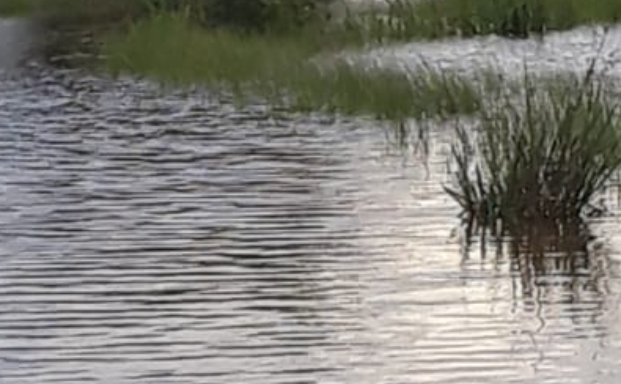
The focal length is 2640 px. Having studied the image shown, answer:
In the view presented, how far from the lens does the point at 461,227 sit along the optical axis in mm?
12727

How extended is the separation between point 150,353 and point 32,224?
4.21m

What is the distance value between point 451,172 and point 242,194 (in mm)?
1214

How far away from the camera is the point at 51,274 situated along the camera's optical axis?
11.7m

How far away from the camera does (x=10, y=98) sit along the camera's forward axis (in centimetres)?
2322

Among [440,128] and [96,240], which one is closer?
[96,240]

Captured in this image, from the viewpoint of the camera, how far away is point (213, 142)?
1797 centimetres

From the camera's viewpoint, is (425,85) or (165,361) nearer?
(165,361)

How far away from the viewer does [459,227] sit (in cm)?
1273

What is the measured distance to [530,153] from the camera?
496 inches

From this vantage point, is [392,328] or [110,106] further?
[110,106]

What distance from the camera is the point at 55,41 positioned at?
32.0m

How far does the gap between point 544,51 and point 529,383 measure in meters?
16.1

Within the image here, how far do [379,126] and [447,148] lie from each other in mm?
1991

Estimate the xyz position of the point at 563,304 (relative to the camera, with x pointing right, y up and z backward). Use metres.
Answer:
(1.00, -0.44, -10.47)

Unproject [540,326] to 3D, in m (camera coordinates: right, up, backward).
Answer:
(0.86, -0.51, -9.94)

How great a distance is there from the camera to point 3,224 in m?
13.7

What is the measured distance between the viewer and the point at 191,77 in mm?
23427

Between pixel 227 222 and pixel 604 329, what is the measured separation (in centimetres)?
386

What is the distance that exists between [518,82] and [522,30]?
23.0ft

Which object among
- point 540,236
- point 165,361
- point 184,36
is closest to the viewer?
point 165,361

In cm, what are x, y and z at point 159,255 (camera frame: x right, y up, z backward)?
(-70, -29, -1218)

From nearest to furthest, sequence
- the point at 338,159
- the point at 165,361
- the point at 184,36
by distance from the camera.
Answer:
the point at 165,361 → the point at 338,159 → the point at 184,36
